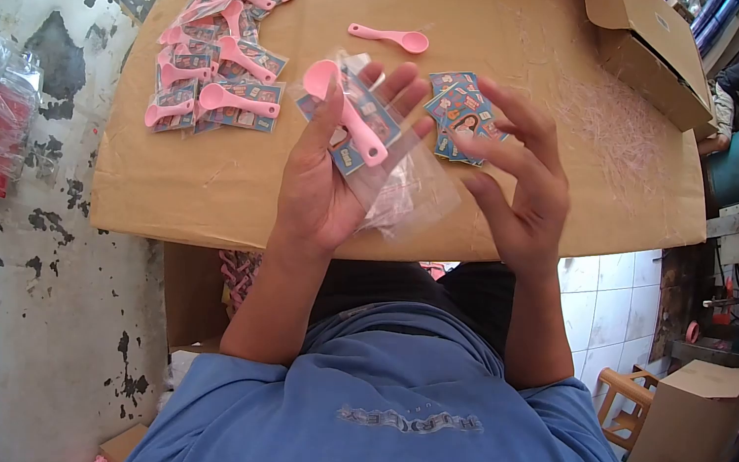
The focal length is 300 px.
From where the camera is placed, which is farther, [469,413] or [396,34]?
[396,34]

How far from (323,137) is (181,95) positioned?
0.292 m

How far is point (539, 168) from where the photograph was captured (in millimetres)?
175

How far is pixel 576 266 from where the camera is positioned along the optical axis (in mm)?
1190

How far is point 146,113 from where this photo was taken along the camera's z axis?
0.350 metres

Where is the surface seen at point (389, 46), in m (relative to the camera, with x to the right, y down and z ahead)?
(0.032, -0.247, 0.356)

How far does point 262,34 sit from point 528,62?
39.8cm

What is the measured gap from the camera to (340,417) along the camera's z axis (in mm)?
217

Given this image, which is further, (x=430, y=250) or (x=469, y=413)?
(x=430, y=250)

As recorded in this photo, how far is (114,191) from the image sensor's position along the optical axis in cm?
35.3

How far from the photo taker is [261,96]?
0.346 m

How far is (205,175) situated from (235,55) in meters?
0.170

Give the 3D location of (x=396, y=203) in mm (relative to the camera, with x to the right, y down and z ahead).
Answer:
(29, -30, 322)

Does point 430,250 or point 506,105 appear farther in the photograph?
point 430,250

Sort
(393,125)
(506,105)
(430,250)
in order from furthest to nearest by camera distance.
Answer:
(430,250) → (393,125) → (506,105)

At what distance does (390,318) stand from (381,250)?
0.415 ft

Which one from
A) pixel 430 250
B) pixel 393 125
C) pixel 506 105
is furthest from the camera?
pixel 430 250

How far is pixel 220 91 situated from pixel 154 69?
20.6 centimetres

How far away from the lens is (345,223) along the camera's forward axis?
254 mm

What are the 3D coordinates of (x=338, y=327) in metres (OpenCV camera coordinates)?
(-0.045, 0.146, 0.440)

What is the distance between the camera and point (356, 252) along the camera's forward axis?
34.2 cm

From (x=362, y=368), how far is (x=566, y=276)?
1263 mm

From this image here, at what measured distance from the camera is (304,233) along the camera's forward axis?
24.5 cm
